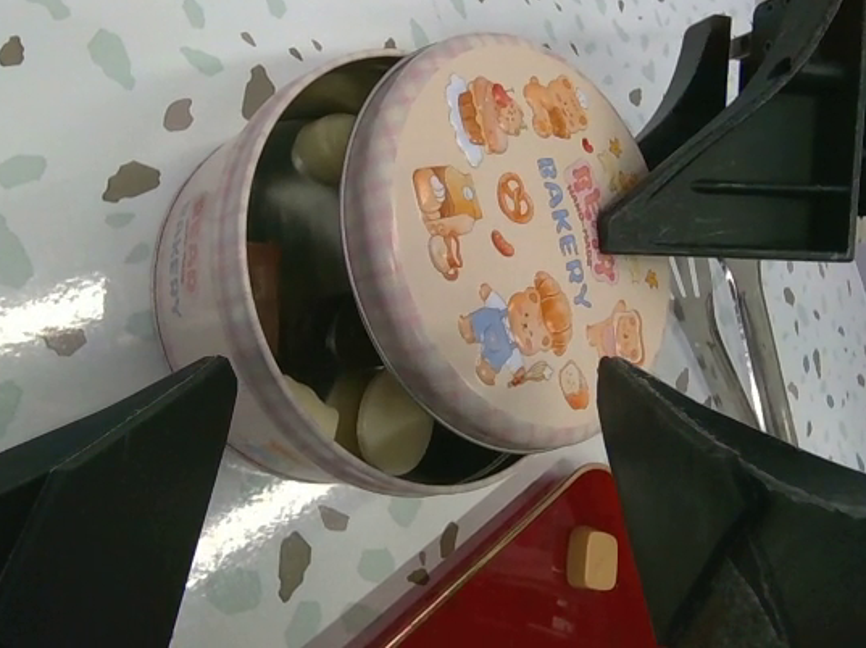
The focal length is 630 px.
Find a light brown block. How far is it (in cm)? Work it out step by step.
Position in the image: (591, 561)
Endpoints: (590, 588), (594, 529)
Apparent size = √((594 − 590)² + (588 − 529)²) = 59 px
Actual size ≈ 2.5 cm
Depth = focal length × actual size ÷ apparent size = 630 × 2.5 ÷ 59 = 26.7 cm
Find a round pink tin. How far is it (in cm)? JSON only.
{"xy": [202, 270], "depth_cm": 15.8}
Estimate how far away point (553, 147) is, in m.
0.203
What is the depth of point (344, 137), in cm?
22.4
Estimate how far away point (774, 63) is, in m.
0.205
